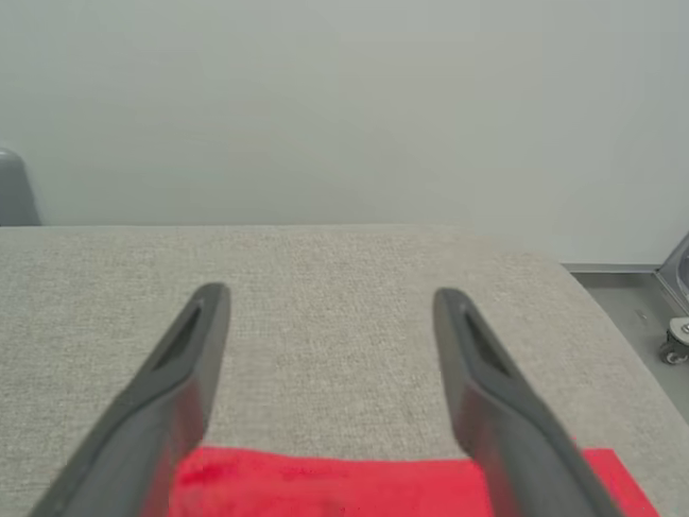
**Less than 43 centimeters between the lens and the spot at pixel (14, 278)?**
Yep.

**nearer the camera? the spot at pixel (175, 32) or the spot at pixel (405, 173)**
spot at pixel (175, 32)

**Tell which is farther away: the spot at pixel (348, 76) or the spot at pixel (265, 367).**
spot at pixel (348, 76)

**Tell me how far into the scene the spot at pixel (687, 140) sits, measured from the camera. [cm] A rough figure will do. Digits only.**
68

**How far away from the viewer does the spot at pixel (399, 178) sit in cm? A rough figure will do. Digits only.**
64

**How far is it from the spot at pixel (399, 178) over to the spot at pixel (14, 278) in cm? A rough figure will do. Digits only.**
46

